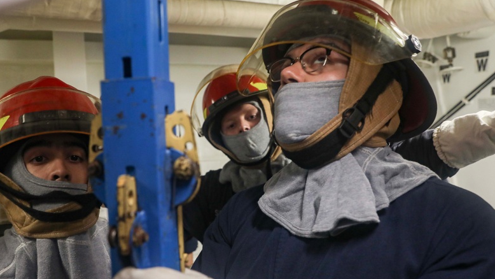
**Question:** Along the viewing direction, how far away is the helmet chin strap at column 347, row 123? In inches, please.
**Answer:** About 28.3in from the camera.

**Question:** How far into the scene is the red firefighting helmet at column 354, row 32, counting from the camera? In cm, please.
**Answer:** About 78.0cm from the camera.

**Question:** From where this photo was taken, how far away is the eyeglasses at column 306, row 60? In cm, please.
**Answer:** That's 80.2cm.

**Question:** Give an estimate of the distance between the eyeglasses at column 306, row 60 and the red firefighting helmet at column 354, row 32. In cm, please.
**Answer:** Looks like 9.3cm.

